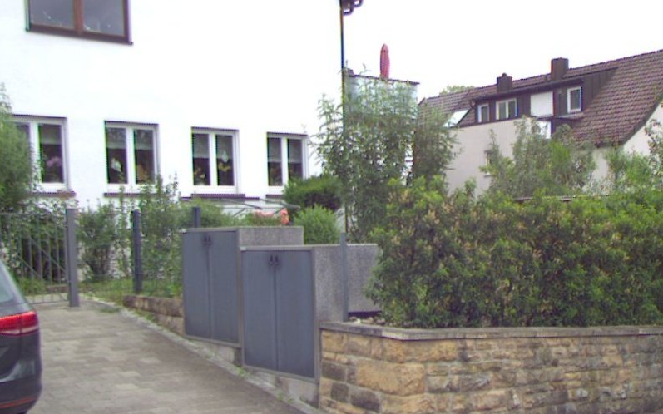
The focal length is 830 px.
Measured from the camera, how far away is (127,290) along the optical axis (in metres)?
12.0

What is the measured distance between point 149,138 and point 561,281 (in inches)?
451

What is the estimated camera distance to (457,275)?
7.29 meters

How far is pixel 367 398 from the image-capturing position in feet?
23.1

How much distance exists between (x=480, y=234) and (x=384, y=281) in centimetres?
105

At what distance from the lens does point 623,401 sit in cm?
842

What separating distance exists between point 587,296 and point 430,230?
88.3 inches

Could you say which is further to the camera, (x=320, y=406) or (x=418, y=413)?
(x=320, y=406)

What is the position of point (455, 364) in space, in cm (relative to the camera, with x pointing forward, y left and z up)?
(701, -108, -131)

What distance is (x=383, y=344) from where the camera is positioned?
693 centimetres

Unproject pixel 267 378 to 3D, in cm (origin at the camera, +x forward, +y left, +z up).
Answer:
(834, 64, -169)

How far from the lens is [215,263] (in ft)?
30.2

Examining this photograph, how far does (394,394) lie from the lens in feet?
22.2

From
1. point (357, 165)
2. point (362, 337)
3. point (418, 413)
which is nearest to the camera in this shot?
point (418, 413)

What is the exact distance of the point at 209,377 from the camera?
823cm

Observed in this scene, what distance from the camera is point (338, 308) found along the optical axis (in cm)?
781

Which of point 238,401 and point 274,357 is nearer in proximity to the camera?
point 238,401

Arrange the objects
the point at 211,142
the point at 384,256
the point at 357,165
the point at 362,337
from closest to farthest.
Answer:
the point at 362,337 → the point at 384,256 → the point at 357,165 → the point at 211,142

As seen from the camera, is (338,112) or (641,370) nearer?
(641,370)

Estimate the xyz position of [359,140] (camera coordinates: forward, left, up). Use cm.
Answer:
(986, -36, 74)

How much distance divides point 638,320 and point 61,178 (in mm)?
11527

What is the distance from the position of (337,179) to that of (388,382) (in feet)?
10.8

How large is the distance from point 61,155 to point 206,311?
8.24 meters
